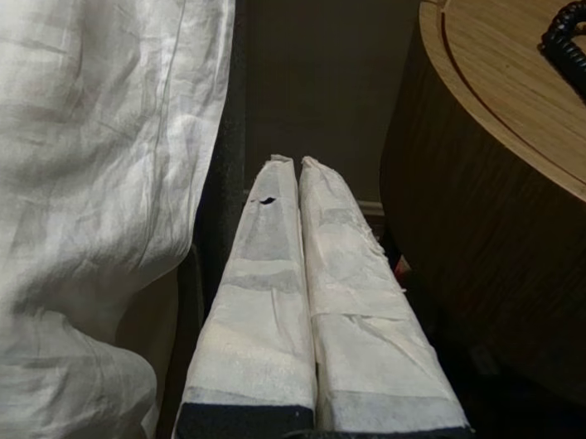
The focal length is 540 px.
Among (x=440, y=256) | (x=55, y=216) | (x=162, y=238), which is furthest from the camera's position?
(x=440, y=256)

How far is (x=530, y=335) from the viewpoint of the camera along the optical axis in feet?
1.198

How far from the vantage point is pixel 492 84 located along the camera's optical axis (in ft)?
1.154

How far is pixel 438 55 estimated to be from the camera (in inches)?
14.30

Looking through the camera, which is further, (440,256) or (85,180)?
(440,256)

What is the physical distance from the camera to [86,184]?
253 millimetres

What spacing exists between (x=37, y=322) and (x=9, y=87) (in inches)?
3.95

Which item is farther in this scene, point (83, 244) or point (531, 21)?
point (531, 21)

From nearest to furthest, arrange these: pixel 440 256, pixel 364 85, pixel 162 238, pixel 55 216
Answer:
pixel 55 216
pixel 162 238
pixel 440 256
pixel 364 85

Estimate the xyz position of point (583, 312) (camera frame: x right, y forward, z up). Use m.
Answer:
(0.168, 0.327, -0.054)

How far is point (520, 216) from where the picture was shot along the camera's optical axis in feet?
1.054

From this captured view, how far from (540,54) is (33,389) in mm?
368

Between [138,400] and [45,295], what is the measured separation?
9.7 cm

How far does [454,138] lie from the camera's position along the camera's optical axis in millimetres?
345

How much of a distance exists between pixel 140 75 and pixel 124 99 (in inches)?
0.97

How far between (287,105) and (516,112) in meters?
0.489

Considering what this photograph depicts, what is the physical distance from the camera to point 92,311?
0.837 feet

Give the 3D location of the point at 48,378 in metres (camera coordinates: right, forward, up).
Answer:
(-0.099, 0.212, -0.065)

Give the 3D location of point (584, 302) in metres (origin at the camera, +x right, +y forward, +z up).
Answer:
(0.166, 0.323, -0.047)

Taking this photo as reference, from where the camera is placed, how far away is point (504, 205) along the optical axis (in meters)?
0.326

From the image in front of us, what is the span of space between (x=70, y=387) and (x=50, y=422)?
15 mm

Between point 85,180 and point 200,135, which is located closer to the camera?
point 85,180

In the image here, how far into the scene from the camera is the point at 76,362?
8.93 inches
